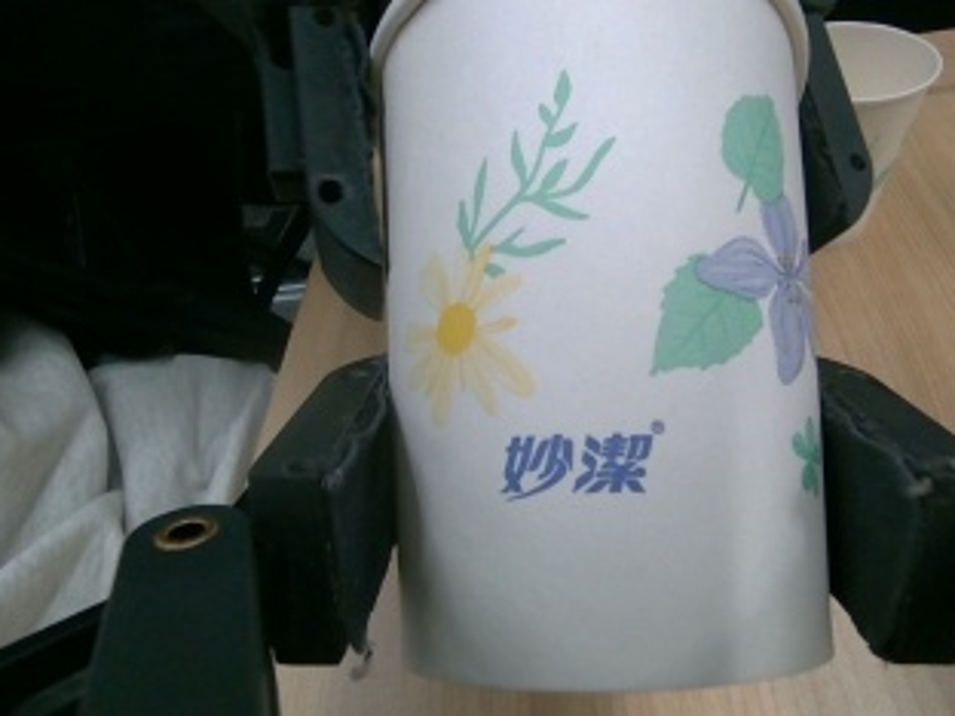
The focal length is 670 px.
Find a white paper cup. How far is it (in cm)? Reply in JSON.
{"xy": [604, 374], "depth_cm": 6.9}
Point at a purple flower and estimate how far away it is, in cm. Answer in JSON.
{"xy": [751, 273], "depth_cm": 7.3}
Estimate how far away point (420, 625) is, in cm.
7.7
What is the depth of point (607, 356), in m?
0.070
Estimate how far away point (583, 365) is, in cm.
7.0
